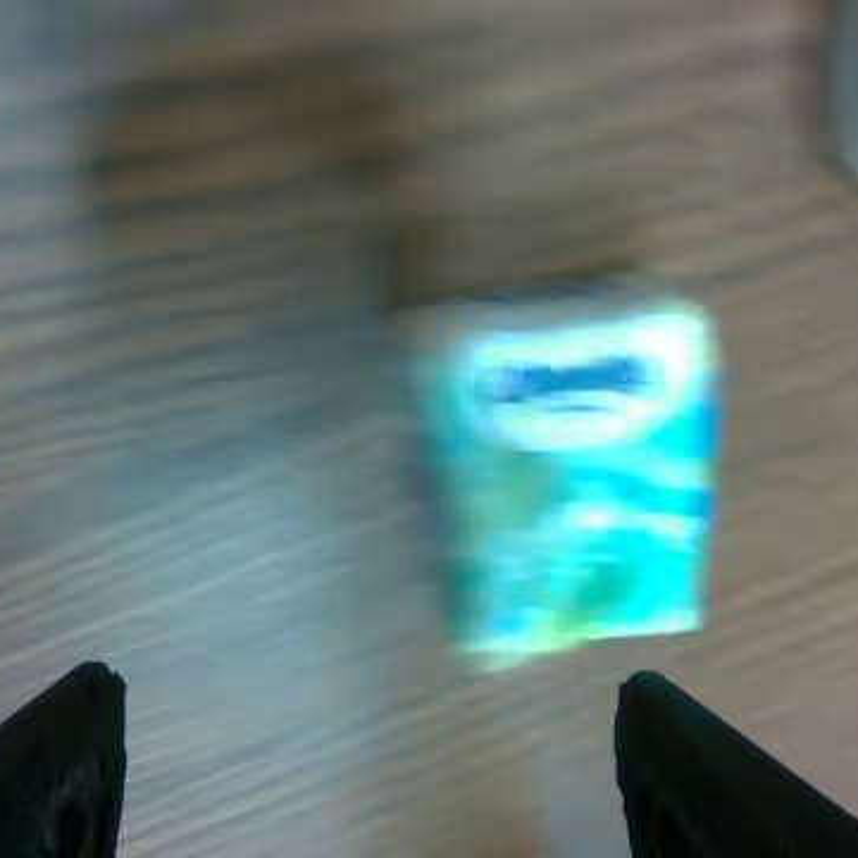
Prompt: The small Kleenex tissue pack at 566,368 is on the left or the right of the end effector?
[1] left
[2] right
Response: 2

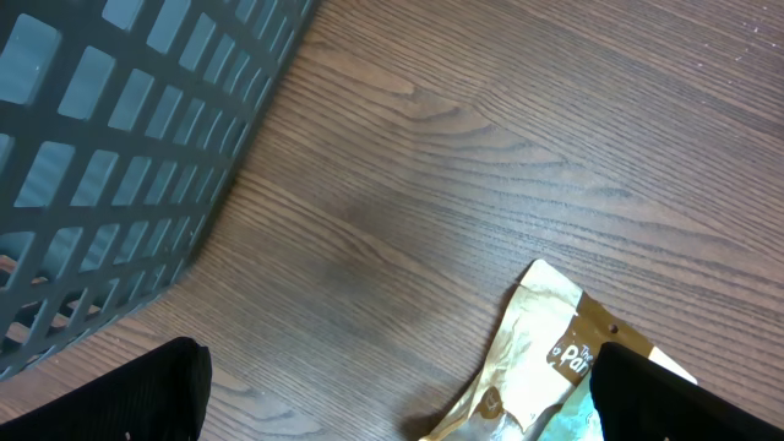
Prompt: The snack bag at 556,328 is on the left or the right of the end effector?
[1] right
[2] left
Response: 1

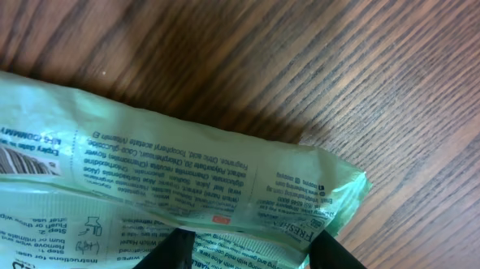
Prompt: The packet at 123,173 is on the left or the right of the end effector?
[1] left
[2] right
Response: 1

